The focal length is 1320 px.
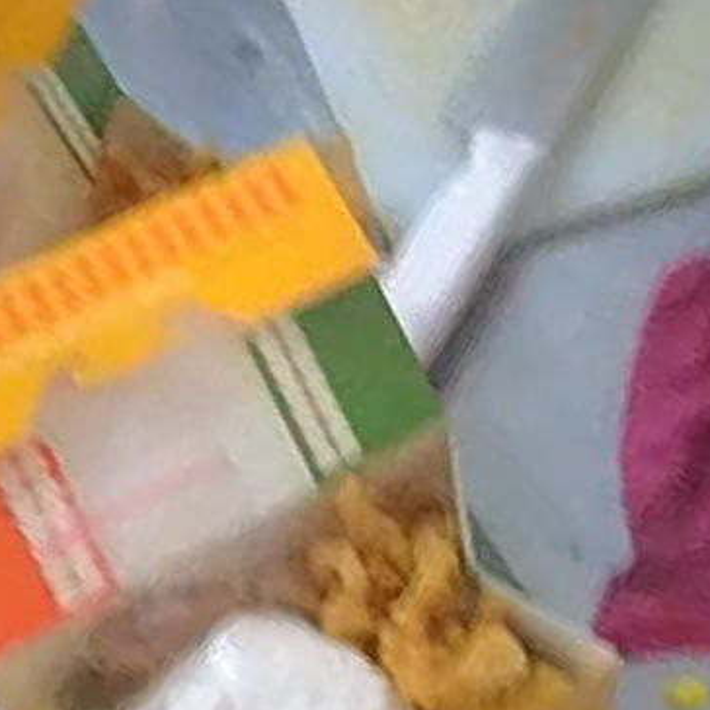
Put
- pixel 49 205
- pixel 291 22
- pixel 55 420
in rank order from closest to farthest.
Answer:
pixel 55 420
pixel 49 205
pixel 291 22

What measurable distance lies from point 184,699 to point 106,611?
40mm

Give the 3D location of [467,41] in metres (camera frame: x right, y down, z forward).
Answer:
(0.051, -0.143, 0.599)

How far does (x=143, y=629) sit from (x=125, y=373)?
87mm

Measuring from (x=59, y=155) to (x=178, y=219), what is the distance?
8.0 cm

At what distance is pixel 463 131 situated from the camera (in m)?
0.566

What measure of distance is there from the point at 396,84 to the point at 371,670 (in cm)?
27.5

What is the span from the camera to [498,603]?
1.418 feet

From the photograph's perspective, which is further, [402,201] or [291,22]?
[291,22]

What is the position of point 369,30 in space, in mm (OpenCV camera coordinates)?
(7, -152, 615)

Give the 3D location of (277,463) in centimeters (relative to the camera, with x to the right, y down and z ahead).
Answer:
(-2.6, 3.6, 44.5)

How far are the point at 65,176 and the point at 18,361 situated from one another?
0.348ft

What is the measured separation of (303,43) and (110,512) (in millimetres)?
278

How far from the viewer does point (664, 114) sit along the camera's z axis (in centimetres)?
57.0

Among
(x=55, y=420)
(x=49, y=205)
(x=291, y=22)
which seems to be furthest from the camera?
(x=291, y=22)

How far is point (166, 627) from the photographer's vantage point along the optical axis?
0.448m

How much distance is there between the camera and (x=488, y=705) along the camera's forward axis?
0.427 m

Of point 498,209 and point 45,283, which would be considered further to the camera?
point 498,209

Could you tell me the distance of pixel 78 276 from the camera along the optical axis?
1.425ft

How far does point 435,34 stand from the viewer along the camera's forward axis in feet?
1.986

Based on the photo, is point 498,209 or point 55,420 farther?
point 498,209

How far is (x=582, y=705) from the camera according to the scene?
41.8cm

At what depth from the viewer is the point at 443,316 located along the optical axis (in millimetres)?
520
